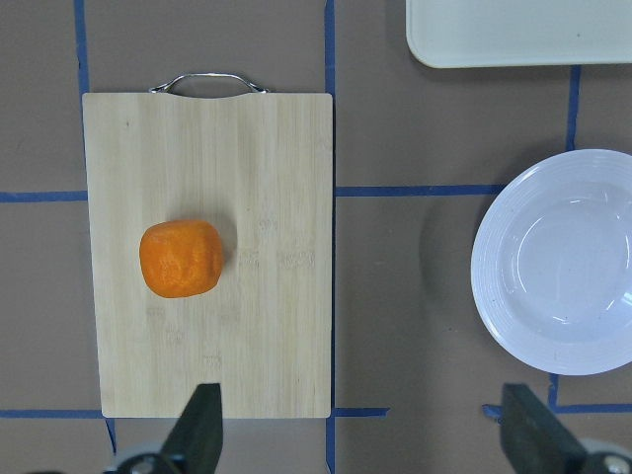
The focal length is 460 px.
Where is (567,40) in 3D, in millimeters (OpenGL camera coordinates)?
(240, 191, -440)

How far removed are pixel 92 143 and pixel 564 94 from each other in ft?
1.530

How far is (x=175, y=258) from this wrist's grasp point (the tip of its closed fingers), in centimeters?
27.1

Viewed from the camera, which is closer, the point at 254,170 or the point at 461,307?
the point at 254,170

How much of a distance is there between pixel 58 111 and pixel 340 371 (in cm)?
39.0

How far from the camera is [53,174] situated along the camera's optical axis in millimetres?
461

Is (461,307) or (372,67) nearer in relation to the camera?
(372,67)

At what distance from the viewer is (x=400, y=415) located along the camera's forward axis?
19.61 inches

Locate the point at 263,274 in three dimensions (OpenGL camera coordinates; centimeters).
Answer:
(-5.6, -3.6, -46.3)

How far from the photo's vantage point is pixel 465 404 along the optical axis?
0.497m

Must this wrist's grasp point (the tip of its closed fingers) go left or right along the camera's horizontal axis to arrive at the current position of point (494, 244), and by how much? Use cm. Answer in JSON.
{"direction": "right", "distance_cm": 15.8}

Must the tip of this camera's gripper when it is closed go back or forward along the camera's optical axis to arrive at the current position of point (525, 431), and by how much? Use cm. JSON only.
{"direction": "back", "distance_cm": 3.2}

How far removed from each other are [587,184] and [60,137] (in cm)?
51.7

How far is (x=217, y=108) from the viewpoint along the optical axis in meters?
0.444

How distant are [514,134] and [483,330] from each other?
0.670ft

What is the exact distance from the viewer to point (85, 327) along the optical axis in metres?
0.484

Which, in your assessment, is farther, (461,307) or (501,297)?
(461,307)

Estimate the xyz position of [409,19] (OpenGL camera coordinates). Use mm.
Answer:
(86, 209, -435)

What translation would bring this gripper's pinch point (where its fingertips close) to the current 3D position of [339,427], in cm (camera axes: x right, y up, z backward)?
(1.0, -14.8, -33.9)

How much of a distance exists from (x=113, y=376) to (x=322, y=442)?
0.769ft

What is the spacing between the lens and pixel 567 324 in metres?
0.471

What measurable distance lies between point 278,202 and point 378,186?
0.335 feet

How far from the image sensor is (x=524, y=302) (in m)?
0.465

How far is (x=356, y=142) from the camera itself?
1.498 ft

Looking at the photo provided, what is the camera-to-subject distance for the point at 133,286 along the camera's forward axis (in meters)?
0.466
